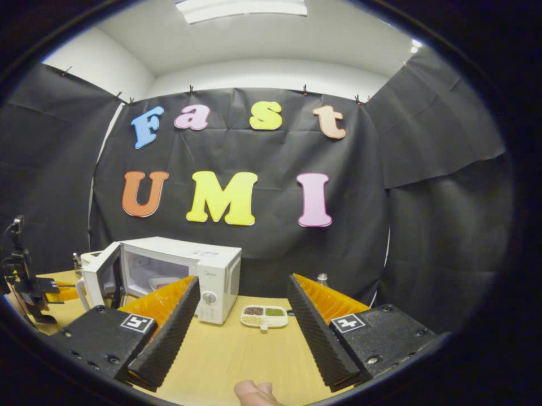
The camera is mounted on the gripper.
The depth at the white microwave at 191,271 is 42cm.
Looking through the camera, pixel 270,143 is about 93cm away.
The distance from the camera to pixel 354,202 is 85cm.
Measured in 3D, the distance from pixel 136,107 to the white microwave at 191,271 is 131cm.
From the viewpoint of this photo, pixel 193,210 is 85cm away.
The range from the camera to pixel 271,219 is 84cm.
Relative to the camera, pixel 309,221 sits at a depth of 82cm.
The depth of pixel 335,191 is 85cm.
